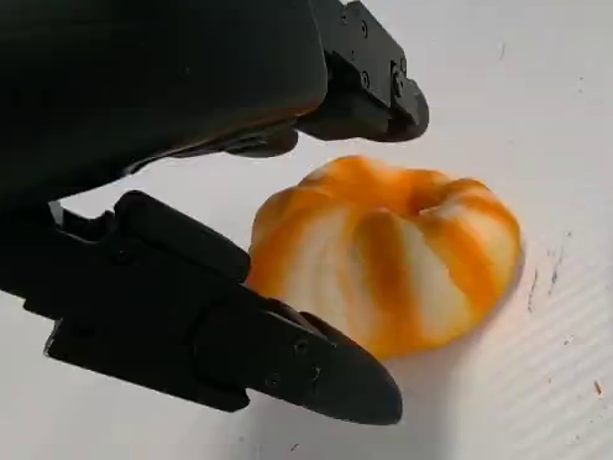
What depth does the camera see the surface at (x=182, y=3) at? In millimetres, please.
64 mm.

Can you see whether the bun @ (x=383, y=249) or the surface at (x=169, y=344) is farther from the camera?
The bun @ (x=383, y=249).

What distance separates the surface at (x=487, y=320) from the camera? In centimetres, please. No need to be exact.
17 cm.

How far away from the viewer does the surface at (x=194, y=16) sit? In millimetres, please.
65 mm.

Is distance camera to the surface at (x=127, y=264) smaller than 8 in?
Yes.

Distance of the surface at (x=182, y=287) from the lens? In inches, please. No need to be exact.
4 in.

